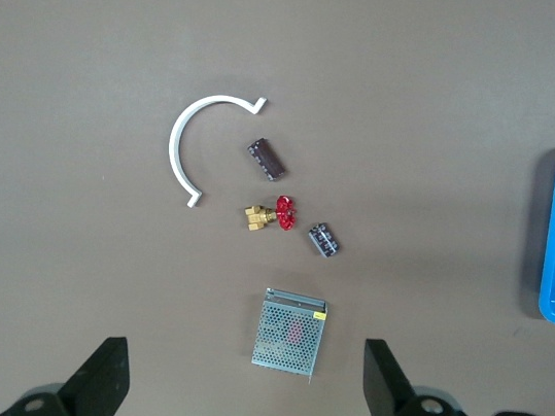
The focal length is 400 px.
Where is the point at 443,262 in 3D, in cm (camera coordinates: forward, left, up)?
(62.6, -25.9, -8.5)

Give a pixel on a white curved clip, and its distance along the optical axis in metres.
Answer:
(174,144), 0.605 metres

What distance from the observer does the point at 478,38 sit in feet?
1.876

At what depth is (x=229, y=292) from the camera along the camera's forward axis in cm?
65.8

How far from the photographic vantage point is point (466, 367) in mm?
651

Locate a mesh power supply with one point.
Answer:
[289,330]

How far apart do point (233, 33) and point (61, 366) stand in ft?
2.098

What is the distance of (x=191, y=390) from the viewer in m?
0.691

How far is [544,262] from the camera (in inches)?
23.11

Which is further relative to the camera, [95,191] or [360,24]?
[95,191]

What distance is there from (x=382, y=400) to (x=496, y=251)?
57.9 centimetres

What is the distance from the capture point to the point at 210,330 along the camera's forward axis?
67.1 centimetres

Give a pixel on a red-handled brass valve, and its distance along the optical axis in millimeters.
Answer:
[270,214], 612 millimeters

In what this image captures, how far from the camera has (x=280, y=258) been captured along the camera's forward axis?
643 mm

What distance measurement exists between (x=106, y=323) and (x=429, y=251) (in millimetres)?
553

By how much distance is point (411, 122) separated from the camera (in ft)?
1.955

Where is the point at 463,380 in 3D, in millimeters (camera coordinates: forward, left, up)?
(655, -306, -284)

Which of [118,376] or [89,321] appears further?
[89,321]

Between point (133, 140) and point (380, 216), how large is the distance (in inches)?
15.98

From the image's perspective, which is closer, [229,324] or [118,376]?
[118,376]
